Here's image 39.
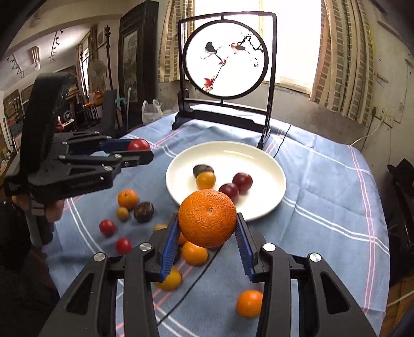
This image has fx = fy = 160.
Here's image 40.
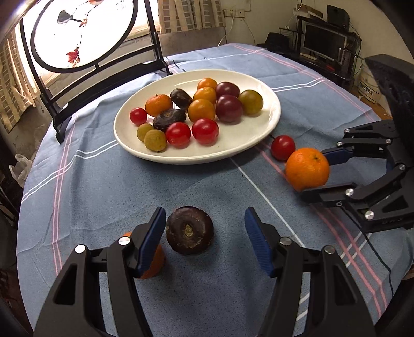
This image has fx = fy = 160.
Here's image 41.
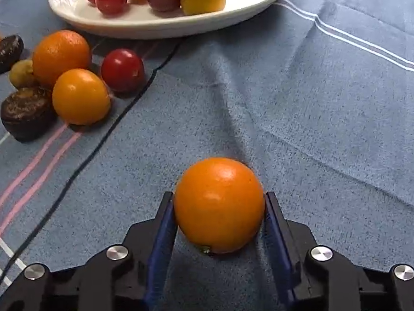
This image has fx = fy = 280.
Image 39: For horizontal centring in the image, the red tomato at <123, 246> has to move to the right.
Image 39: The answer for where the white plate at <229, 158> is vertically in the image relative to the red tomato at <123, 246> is up.
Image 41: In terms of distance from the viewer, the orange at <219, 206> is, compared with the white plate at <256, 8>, closer.
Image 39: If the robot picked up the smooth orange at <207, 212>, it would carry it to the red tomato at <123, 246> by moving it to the left in the frame.
